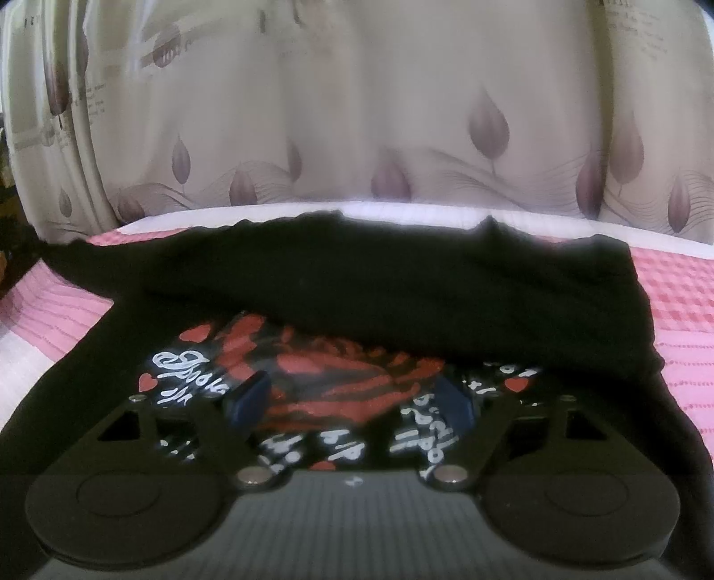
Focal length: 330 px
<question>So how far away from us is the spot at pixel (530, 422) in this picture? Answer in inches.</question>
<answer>It's about 2.8in away.</answer>
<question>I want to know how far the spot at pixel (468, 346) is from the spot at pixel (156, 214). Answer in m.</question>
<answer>Just about 0.654m.</answer>
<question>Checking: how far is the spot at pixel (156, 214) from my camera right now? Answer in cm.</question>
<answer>That's 58.6cm.</answer>
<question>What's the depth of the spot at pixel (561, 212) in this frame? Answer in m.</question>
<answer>The spot at pixel (561, 212) sits about 0.385m away.</answer>
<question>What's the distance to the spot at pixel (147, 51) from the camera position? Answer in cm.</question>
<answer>That's 37.9cm.</answer>
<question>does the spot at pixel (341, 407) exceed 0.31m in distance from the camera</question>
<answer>No</answer>
